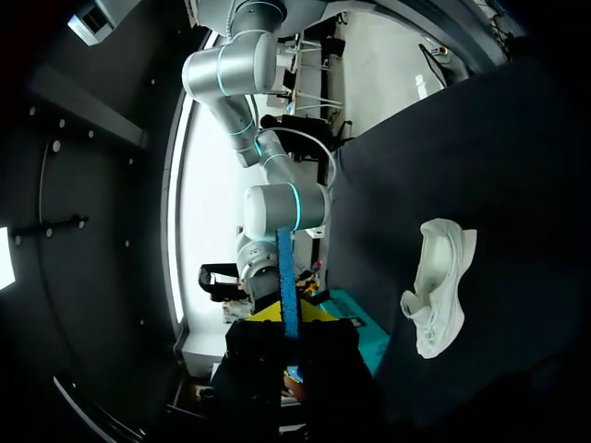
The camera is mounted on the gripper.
Report the depth value at the spot at (x=381, y=364).
About 0.45 m from the camera.
Distance to the spot at (x=277, y=89) exceeds distance to the spot at (x=212, y=81) by how much?
By about 2.48 m.
Work out whether the spot at (x=174, y=162) or the spot at (x=180, y=221) is the more distant one.
Probably the spot at (x=180, y=221).
Estimate the distance from the camera to the spot at (x=194, y=150).
About 2.79 m from the camera.
